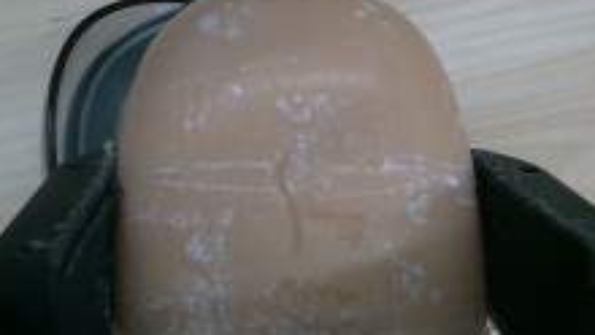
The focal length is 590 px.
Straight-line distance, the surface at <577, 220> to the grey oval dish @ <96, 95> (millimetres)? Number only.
114
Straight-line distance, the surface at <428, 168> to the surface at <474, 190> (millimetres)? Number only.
12
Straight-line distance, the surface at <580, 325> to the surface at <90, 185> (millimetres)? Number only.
66
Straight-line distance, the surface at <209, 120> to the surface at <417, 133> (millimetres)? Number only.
30
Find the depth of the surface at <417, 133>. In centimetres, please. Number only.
8.5
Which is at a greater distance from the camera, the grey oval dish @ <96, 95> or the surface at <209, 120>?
grey oval dish @ <96, 95>
